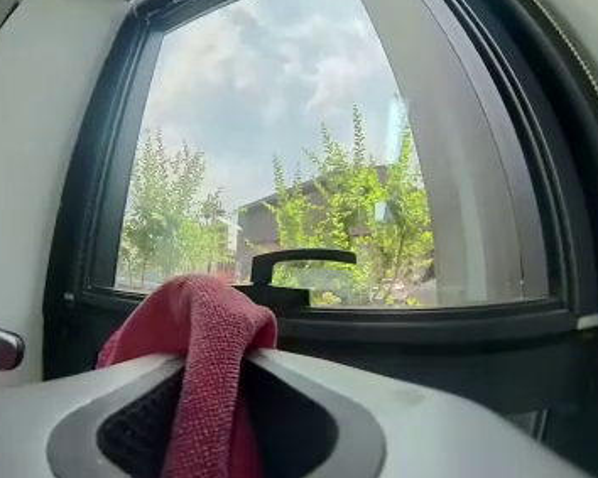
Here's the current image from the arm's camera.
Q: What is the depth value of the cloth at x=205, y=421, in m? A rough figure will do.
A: The cloth at x=205, y=421 sits about 0.07 metres away.
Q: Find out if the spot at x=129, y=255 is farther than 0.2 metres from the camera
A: Yes.
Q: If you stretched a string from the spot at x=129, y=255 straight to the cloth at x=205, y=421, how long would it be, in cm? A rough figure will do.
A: approx 48 centimetres
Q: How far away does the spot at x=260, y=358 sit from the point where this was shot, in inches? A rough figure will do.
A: Roughly 4 inches from the viewpoint.
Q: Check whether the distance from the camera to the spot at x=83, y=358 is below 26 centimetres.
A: No.
